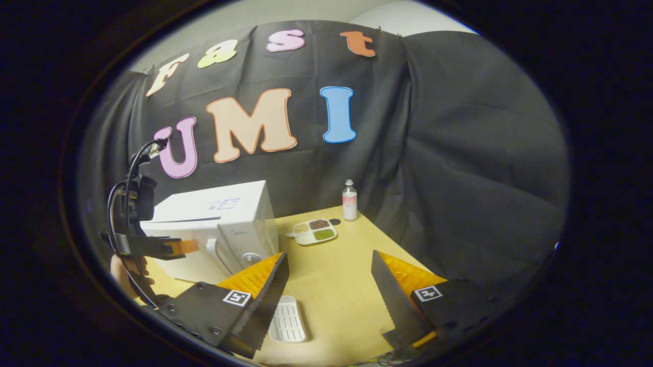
distance from camera to point <200, 164>?
(A) 0.548 meters
(B) 0.290 meters
Answer:
A
which is deeper point <407, 141> or the divided food dish @ <315, 231>
(A) point <407, 141>
(B) the divided food dish @ <315, 231>
Answer:
A
Find the depth of point <244, 204>.
(A) 1.587 meters
(B) 0.347 meters
(C) 0.576 meters
(D) 0.956 meters
Answer:
B
What is the distance between the camera and point <294, 76>?
(A) 0.541 meters
(B) 1.006 meters
Answer:
A
Find the depth of point <388, 154>.
(A) 0.414 meters
(B) 1.526 meters
(C) 0.795 meters
Answer:
C
Say whether point <241, 142> is located less than 1 meter from the camera that shot this.
(A) No
(B) Yes
Answer:
B
Tell me the distance from the camera to point <355, 207>.
(A) 0.302 meters
(B) 0.643 meters
Answer:
B
Please determine how far apart the divided food dish @ <315, 231> and point <355, 207> are.
(A) 0.193 meters
(B) 0.313 meters
(C) 0.508 meters
Answer:
A
